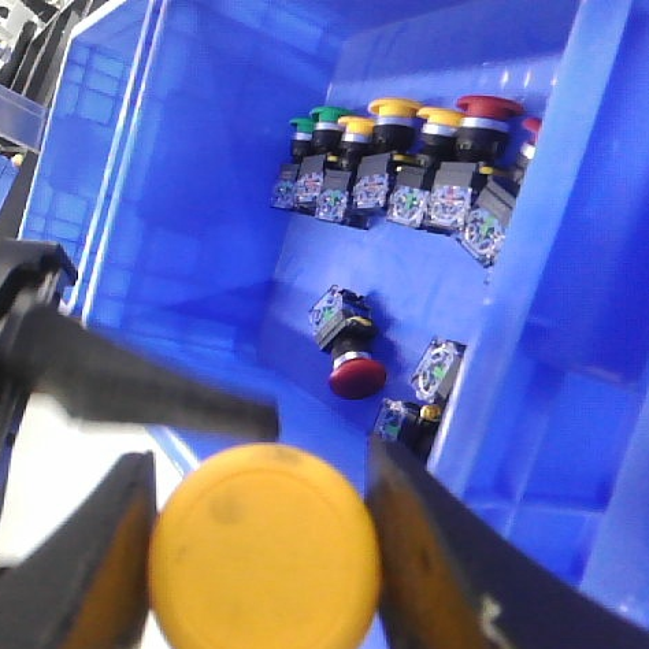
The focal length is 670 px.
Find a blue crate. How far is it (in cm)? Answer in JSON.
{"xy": [562, 444], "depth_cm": 18.9}
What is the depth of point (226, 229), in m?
0.577
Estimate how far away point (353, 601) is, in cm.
9.5
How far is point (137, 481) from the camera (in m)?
0.100
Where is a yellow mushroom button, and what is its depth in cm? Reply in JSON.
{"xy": [267, 564], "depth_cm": 9.7}
